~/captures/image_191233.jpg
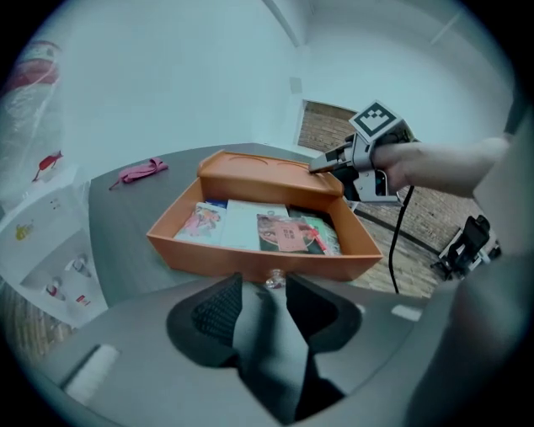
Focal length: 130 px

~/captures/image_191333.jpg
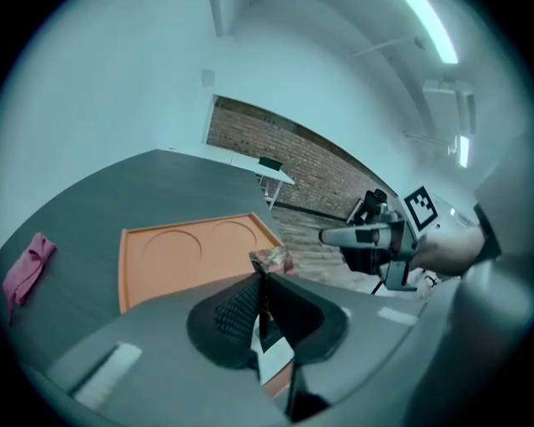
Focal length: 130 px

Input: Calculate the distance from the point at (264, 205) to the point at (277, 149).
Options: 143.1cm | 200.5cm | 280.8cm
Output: 143.1cm
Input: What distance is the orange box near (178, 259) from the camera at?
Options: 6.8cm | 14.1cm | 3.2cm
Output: 14.1cm
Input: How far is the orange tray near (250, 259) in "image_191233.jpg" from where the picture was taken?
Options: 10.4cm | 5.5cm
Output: 10.4cm
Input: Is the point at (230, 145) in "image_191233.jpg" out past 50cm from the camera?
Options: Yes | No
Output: Yes
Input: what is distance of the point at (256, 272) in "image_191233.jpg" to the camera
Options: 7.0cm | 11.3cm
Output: 11.3cm
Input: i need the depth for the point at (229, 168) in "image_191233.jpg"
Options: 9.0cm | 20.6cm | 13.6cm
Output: 20.6cm
